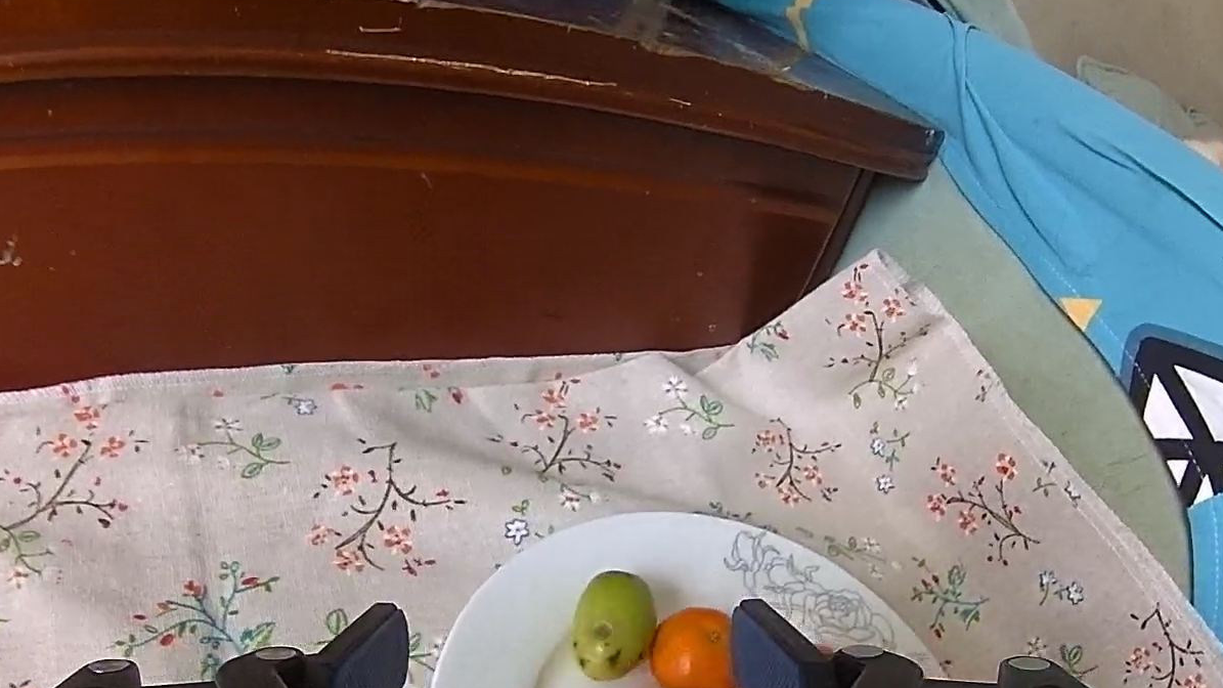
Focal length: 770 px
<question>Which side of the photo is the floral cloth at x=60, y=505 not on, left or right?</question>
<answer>right</answer>
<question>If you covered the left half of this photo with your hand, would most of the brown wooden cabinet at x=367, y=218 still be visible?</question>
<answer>no</answer>
